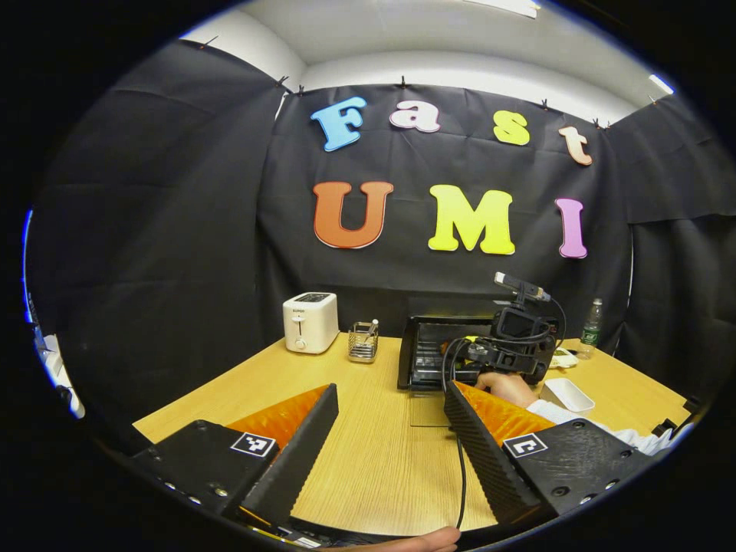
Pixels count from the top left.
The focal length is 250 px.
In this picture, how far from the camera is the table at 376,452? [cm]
I'd estimate 26.4 cm.

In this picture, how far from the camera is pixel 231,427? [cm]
I'd estimate 7.8 cm.

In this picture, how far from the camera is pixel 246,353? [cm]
I'd estimate 86.0 cm.

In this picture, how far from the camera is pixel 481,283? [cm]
I'd estimate 82.5 cm.

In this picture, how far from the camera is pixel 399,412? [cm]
I'd estimate 37.3 cm.

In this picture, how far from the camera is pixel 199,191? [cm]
I'd estimate 64.0 cm.

